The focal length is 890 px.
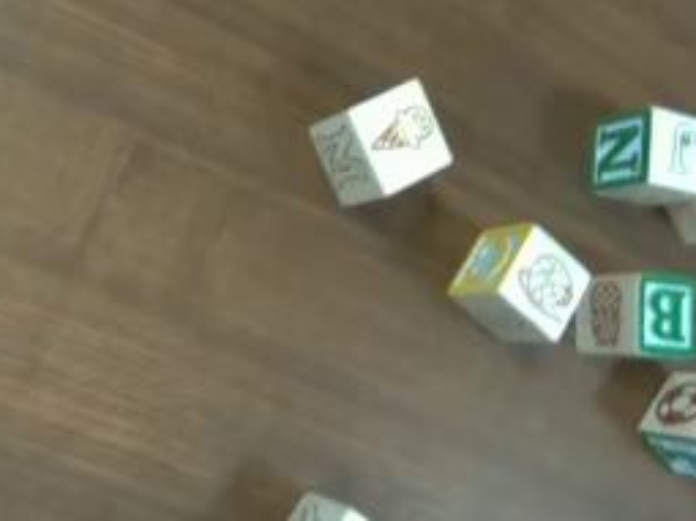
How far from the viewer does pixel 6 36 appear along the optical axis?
0.258 meters

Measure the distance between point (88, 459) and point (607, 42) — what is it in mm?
260

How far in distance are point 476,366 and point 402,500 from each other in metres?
0.056

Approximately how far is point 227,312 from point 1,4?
0.392 feet

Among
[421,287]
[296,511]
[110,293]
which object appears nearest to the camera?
[110,293]

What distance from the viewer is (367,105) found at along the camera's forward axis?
284 mm

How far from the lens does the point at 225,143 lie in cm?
29.1

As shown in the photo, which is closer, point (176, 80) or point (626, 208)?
point (176, 80)

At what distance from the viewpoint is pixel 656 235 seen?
0.381m

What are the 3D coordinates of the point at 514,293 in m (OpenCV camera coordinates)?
(0.053, 0.011, 0.306)

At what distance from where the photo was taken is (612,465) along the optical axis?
1.185 feet

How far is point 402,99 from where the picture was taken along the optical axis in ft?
0.951

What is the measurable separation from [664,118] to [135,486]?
0.230 m

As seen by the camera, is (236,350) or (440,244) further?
(440,244)

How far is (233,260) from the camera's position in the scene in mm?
289

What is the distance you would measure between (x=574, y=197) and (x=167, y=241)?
16.6 cm

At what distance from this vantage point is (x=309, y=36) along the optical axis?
30.9 centimetres

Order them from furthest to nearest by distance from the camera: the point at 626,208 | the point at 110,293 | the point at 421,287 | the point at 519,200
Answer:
1. the point at 626,208
2. the point at 519,200
3. the point at 421,287
4. the point at 110,293

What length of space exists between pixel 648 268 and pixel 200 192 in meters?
0.192

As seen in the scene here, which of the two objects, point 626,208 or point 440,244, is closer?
point 440,244

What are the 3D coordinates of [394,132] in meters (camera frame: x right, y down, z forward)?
(0.013, -0.041, 0.288)

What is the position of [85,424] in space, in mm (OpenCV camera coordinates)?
(-80, 50, 262)

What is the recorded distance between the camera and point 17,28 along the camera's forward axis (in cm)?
26.0
